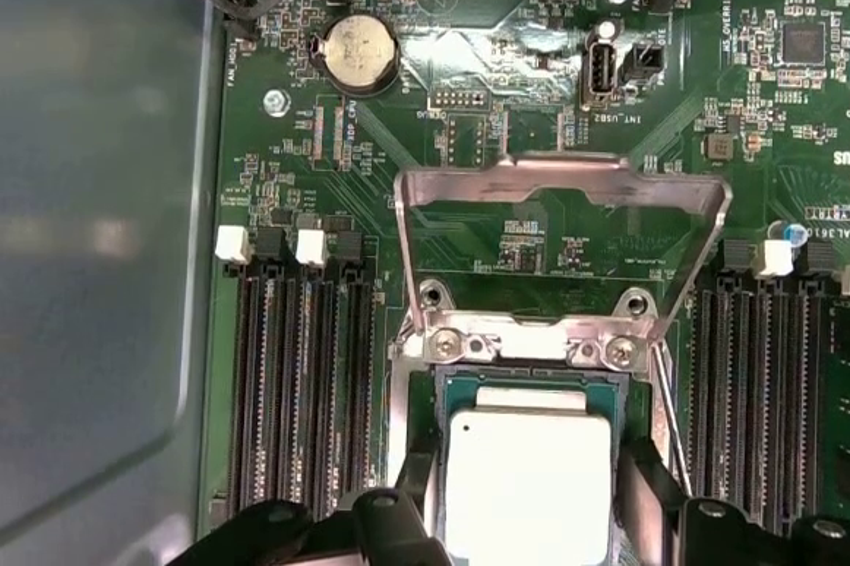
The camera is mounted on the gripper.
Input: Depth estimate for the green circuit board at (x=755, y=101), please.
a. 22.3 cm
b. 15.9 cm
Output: b
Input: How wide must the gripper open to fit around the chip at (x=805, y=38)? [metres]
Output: 0.011 m
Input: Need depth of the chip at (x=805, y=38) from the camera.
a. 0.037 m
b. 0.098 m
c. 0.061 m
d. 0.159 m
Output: d
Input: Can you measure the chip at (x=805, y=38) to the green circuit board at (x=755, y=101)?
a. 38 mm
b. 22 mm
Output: b
